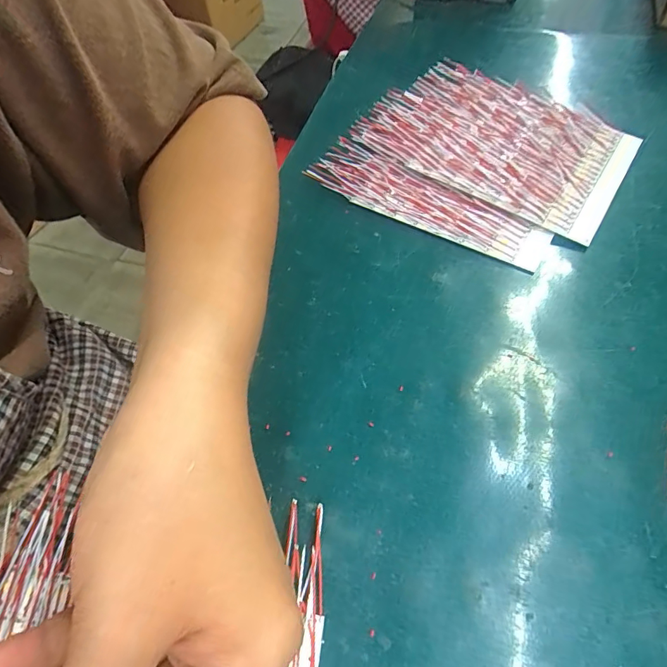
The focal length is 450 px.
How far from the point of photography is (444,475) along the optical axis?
218 millimetres

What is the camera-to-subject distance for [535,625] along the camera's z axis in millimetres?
182

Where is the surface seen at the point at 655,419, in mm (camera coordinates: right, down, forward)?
(165, 44, 229)

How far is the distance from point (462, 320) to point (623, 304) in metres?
0.099

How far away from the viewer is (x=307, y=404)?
0.243 metres

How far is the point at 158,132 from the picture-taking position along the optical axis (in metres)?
0.216

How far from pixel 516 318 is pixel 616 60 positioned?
342 millimetres

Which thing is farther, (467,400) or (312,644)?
(467,400)

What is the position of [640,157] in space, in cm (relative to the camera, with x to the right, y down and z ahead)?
(24.0, -13.7, 35.0)

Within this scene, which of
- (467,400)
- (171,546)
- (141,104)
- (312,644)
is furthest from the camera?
(467,400)

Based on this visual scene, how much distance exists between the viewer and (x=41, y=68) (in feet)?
0.550

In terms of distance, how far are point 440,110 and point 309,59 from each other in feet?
1.675

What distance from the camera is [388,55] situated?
59.2 centimetres

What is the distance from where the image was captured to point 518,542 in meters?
0.200

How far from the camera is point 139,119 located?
206 mm

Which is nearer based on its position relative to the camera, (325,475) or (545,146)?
(325,475)

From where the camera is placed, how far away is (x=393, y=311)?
0.277 metres

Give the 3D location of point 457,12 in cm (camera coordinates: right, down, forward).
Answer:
(14.8, -38.2, 53.1)

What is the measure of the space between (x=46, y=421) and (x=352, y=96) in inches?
14.20

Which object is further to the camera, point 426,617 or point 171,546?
point 426,617

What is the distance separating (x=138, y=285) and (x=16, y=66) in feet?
4.125

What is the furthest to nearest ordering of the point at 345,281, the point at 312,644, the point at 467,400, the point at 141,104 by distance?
the point at 345,281 > the point at 467,400 > the point at 141,104 > the point at 312,644

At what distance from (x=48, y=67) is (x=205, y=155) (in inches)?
2.73
